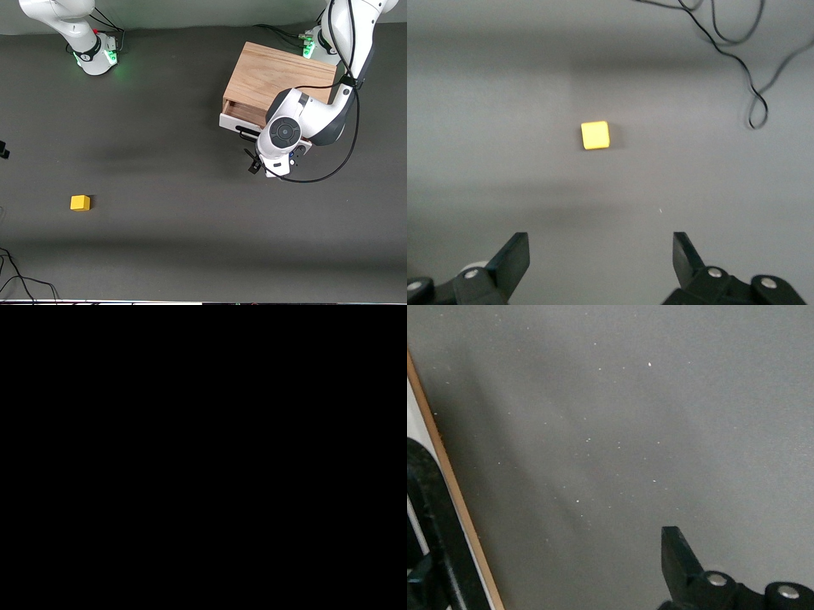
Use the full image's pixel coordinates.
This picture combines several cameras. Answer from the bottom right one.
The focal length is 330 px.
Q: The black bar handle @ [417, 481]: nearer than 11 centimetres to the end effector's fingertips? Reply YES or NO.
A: YES.
